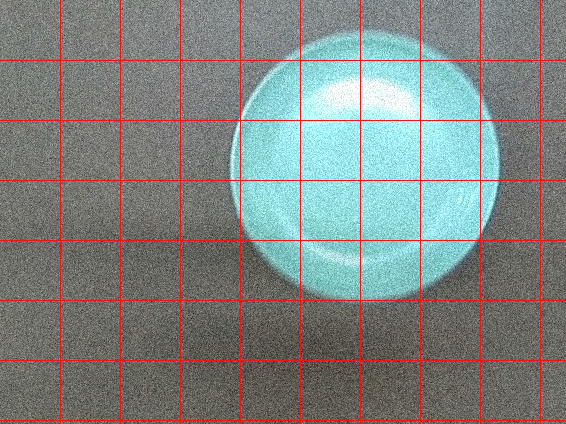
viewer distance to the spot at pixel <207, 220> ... 53 centimeters
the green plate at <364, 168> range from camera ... 51 centimeters
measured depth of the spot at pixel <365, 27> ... 51 centimeters
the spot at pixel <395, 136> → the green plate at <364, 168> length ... 3 centimeters
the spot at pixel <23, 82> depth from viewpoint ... 53 centimeters
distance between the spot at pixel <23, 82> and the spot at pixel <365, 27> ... 27 centimeters
